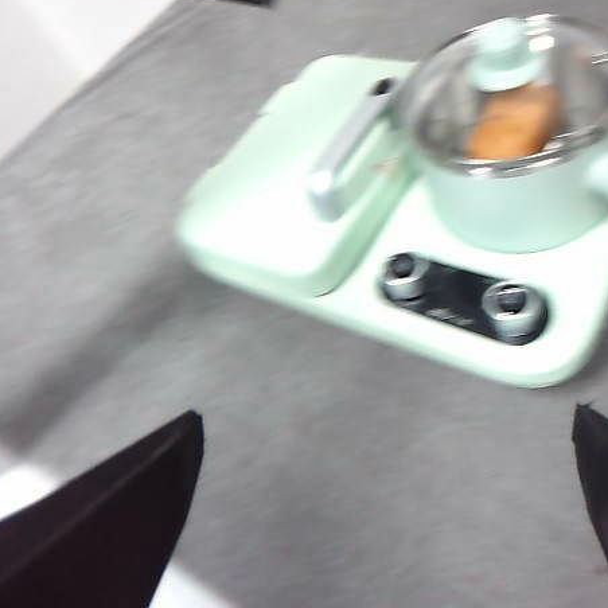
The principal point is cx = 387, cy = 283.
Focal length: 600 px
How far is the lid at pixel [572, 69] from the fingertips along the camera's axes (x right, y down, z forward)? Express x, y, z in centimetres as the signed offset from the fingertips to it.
(12.4, -17.4, 28.8)

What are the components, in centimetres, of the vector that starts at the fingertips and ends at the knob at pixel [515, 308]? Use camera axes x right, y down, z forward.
(8.3, -1.3, 27.5)

